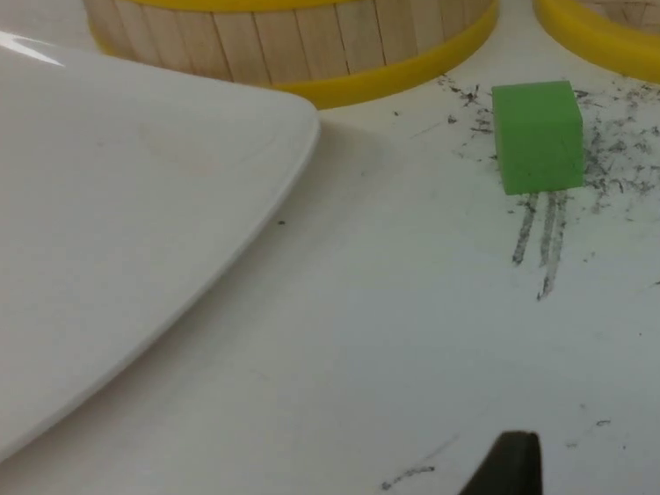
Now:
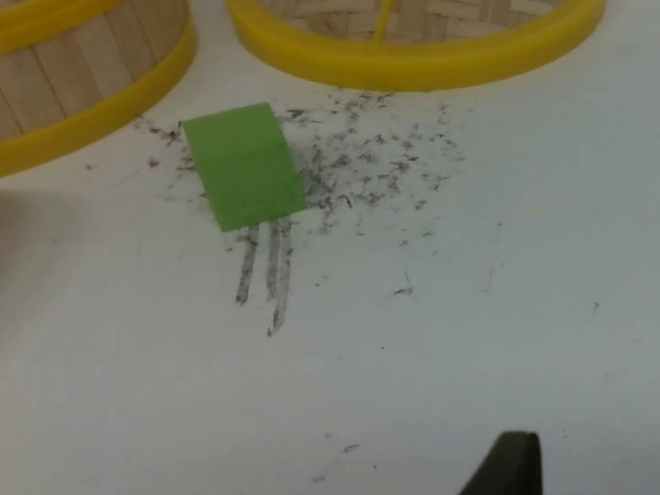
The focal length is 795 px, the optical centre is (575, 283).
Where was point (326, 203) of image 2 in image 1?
[600, 184]
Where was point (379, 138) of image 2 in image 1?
[655, 130]
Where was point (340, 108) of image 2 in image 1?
[622, 96]
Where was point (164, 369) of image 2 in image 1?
[444, 310]
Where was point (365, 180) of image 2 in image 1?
[638, 169]
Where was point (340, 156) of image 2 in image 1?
[617, 142]
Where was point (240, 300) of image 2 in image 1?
[516, 260]
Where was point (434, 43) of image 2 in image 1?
out of view
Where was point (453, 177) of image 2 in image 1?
out of view
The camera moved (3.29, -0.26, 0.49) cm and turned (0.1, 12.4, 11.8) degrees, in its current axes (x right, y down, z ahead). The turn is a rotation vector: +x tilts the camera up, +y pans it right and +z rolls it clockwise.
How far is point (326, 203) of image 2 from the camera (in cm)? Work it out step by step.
Same point in image 1: (600, 184)
Lens distortion: small
Corrected for the turn = (600, 184) rotated by (-0.1, -12.4, -11.8) degrees = (406, 198)
Parallax in x = 406 - 326 = 80 px
Pixels from centre = 406 - 575 = -169 px
Depth = (focal length · move right - pixels from centre · move ahead) / parallax = (795 · 3.29 - (-169) · 0.49) / 80 = (2615.55 - (-82.81)) / 80 = 2698.36 / 80 = 33.7 cm
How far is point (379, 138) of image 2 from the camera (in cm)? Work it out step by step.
Same point in image 1: (655, 130)
Lens distortion: small
Corrected for the turn = (655, 130) rotated by (-0.1, -12.4, -11.8) degrees = (450, 135)
Parallax in x = 450 - 379 = 71 px
Pixels from centre = 450 - 575 = -125 px
Depth = (focal length · move right - pixels from centre · move ahead) / parallax = (795 · 3.29 - (-125) · 0.49) / 71 = (2615.55 - (-61.25)) / 71 = 2676.8 / 71 = 37.7 cm
